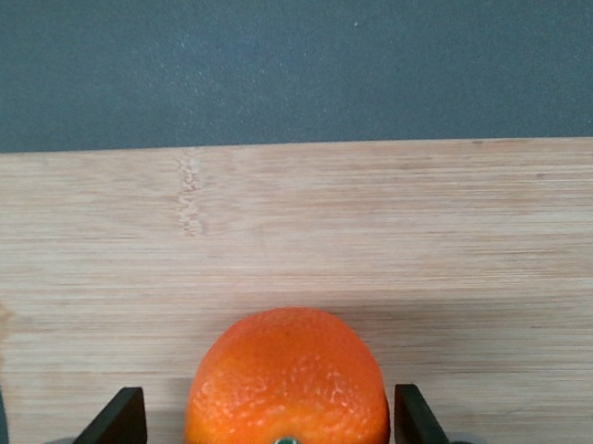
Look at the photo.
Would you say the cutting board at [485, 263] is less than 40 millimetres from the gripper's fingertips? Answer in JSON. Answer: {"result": false}
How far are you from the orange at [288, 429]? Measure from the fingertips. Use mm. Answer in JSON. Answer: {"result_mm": 54}
